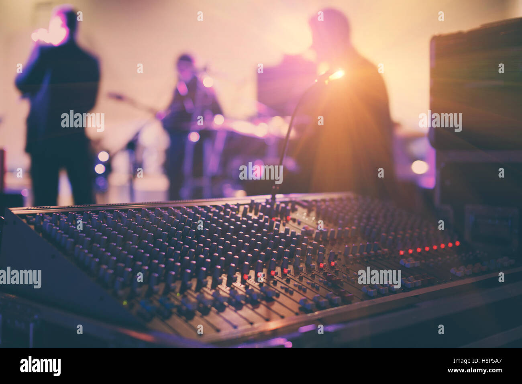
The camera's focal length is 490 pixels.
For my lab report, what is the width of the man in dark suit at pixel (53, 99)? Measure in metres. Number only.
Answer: 0.43
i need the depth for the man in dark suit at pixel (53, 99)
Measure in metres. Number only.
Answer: 3.46
